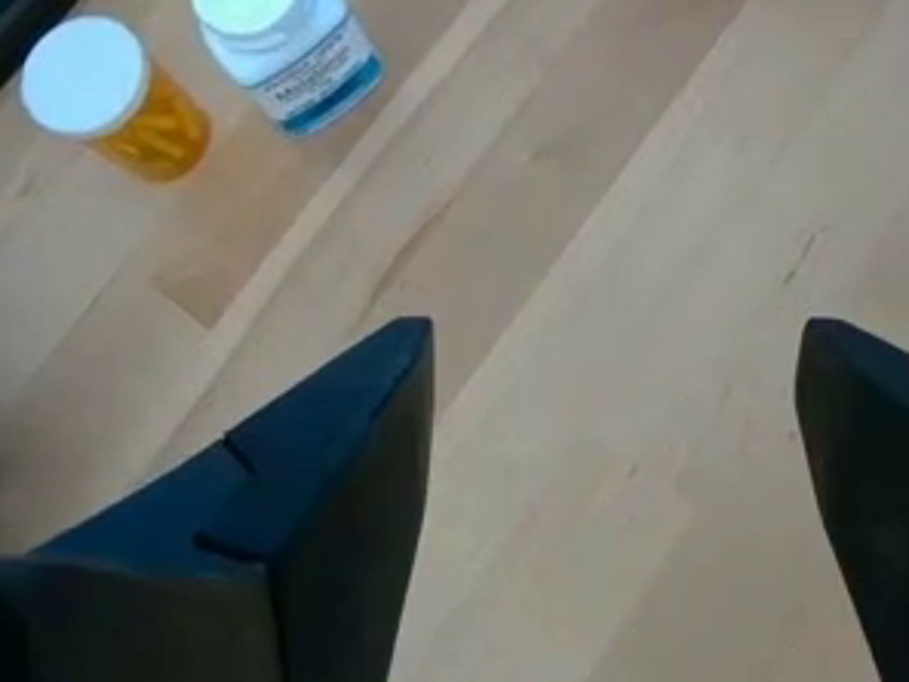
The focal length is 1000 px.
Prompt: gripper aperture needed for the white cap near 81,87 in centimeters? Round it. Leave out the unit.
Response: 5

